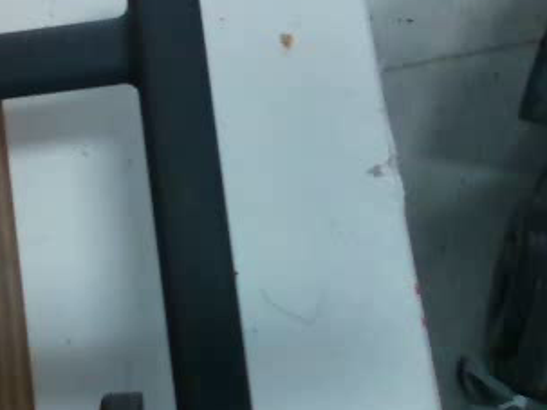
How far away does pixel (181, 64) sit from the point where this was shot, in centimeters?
22.1 centimetres
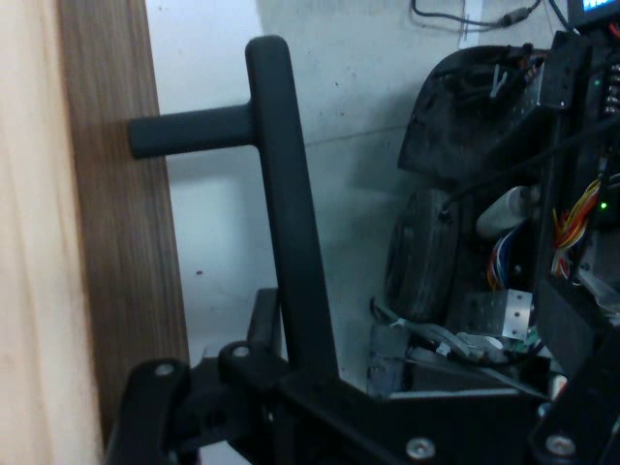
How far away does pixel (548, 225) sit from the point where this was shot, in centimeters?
50.4 centimetres
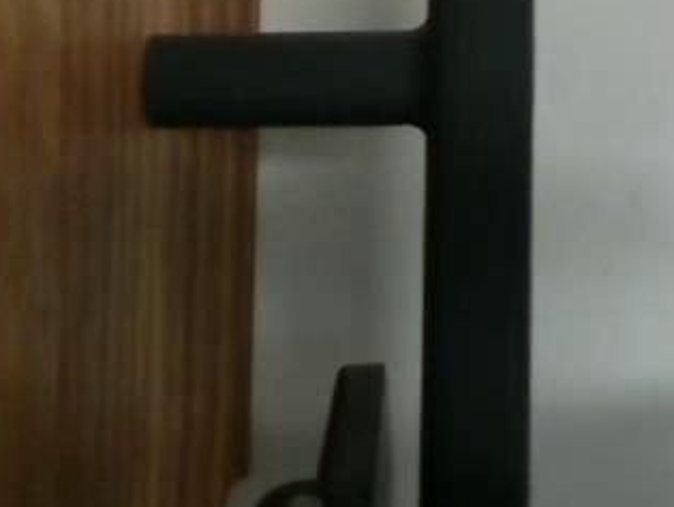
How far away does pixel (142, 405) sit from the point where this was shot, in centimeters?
18.8 centimetres
